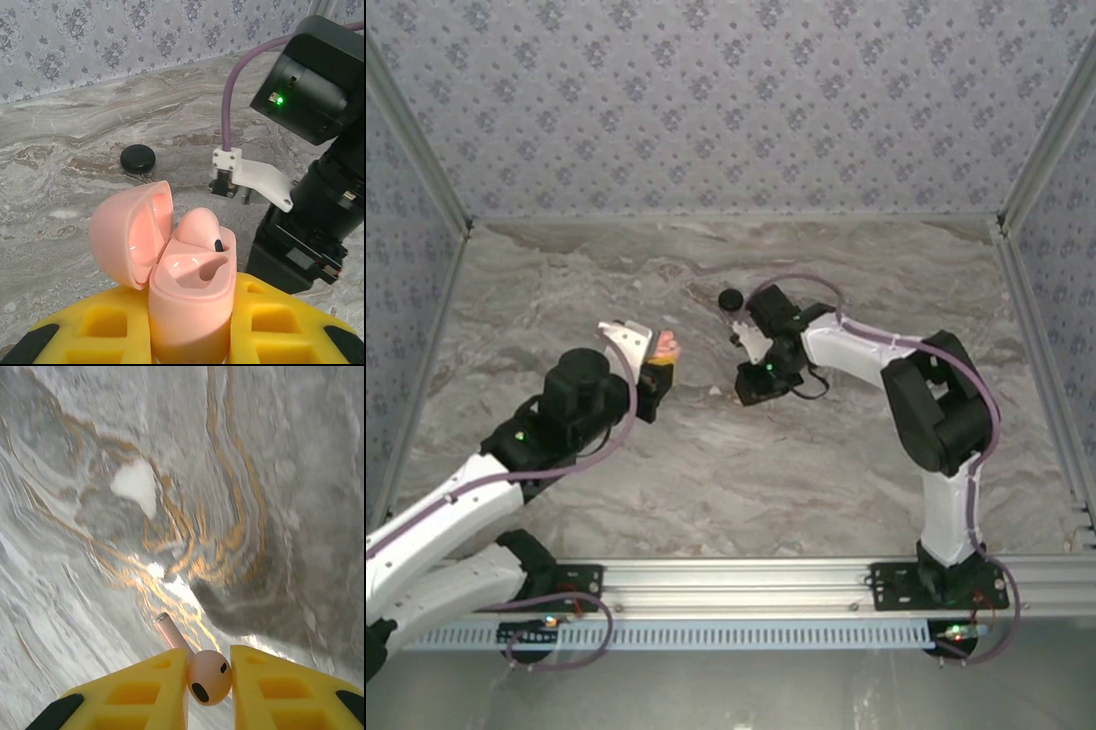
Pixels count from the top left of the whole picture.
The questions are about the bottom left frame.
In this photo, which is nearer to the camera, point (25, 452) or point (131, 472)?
point (131, 472)

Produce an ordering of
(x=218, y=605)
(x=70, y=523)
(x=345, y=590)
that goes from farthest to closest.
(x=70, y=523) > (x=218, y=605) > (x=345, y=590)

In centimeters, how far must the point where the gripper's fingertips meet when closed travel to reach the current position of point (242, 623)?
2.0

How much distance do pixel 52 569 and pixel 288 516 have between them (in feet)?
0.353

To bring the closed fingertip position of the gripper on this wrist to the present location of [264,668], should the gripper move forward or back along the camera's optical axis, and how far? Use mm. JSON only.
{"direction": "back", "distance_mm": 20}

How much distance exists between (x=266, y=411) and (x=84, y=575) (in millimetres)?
97

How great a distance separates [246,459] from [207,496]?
1.8 cm

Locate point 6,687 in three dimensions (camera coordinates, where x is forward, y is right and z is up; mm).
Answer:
(179, -101, -81)

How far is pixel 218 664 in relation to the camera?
88 millimetres

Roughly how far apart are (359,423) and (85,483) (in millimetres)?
99

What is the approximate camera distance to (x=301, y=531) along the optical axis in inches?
3.54

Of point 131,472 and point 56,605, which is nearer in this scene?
point 131,472

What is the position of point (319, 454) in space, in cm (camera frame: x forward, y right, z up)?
(8.3, 4.0, 2.7)

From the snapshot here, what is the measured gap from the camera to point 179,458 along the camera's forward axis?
4.02 inches

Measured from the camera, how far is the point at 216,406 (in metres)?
0.093

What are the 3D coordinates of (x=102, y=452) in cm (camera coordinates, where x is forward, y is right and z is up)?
(11.5, -3.0, 3.6)

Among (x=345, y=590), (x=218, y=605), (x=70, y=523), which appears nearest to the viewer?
(x=345, y=590)

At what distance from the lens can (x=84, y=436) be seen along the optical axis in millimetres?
117

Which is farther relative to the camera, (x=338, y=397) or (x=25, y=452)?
(x=25, y=452)

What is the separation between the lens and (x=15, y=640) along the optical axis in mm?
165

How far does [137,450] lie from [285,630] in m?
0.082

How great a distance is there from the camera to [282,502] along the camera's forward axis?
91mm

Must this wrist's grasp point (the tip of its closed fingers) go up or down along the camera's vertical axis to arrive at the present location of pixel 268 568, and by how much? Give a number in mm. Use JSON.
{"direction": "up", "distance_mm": 29}

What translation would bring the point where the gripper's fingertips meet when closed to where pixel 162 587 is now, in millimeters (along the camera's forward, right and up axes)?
(23, -16, 20)

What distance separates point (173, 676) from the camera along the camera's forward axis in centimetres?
7.2

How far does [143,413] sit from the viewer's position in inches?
4.11

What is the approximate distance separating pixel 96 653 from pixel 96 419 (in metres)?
0.101
